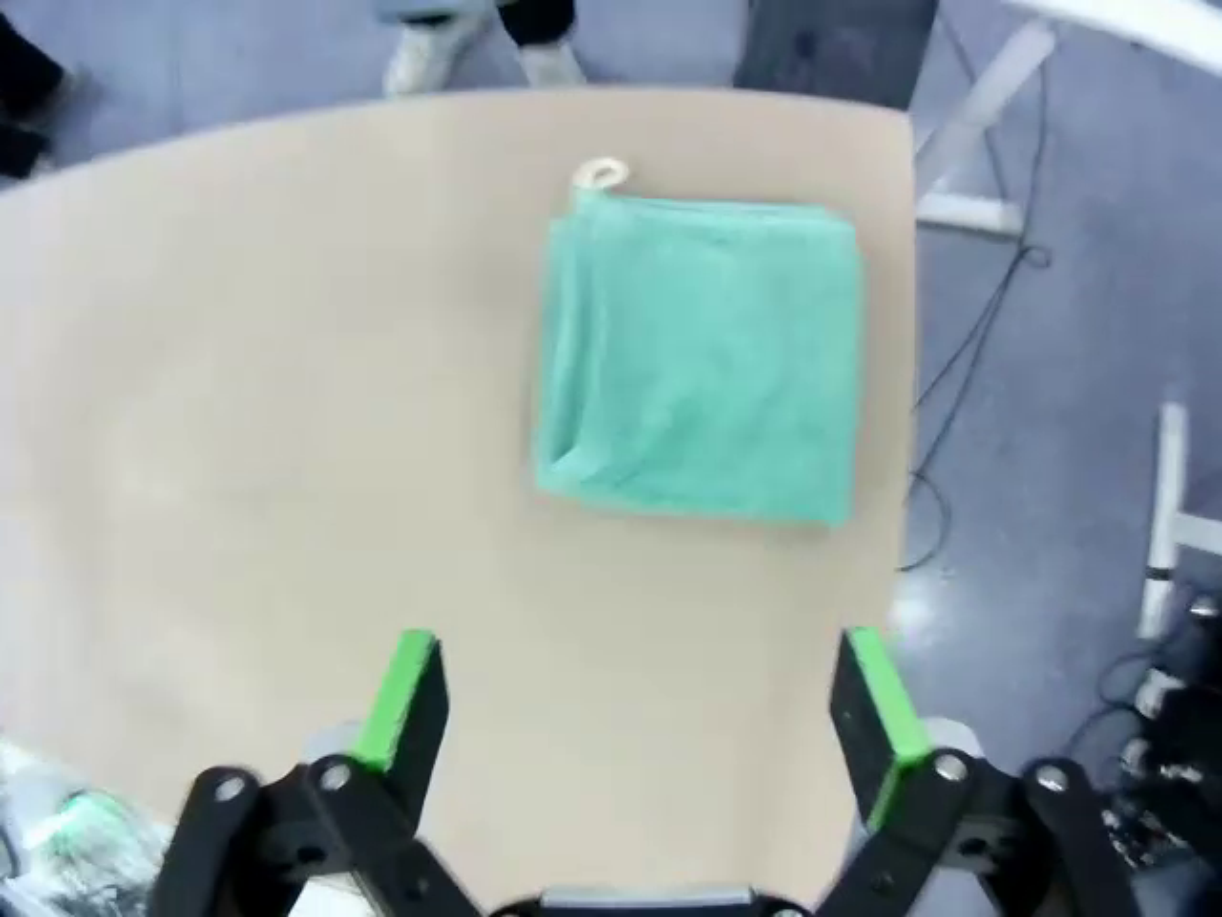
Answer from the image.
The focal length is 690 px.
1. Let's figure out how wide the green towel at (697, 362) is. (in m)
0.181 m
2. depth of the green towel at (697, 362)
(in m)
0.360 m
